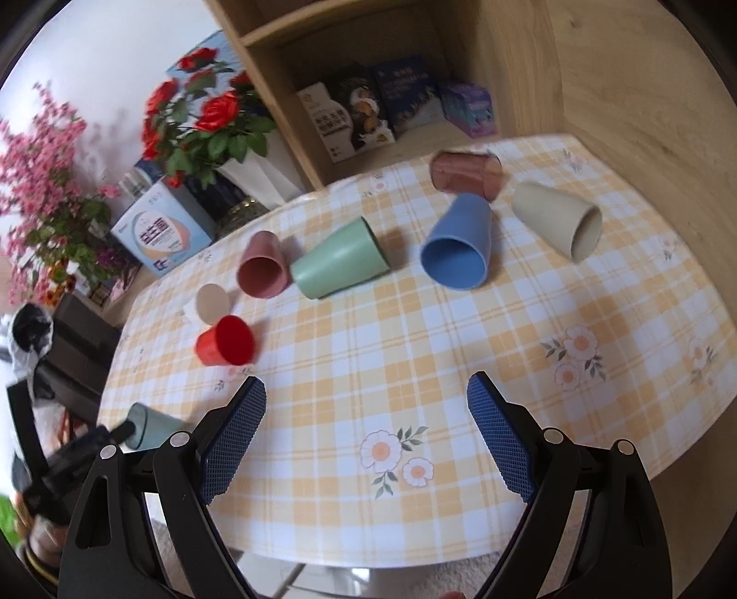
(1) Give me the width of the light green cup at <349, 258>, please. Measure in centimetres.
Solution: 6.2 cm.
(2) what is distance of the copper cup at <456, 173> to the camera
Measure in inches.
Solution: 13.8 in.
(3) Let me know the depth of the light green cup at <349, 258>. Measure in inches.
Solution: 12.3 in.
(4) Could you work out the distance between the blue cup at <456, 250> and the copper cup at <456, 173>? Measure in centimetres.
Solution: 13.3 cm.
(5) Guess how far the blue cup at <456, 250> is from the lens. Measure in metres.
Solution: 0.306 m.
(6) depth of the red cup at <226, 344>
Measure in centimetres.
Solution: 31.7 cm.
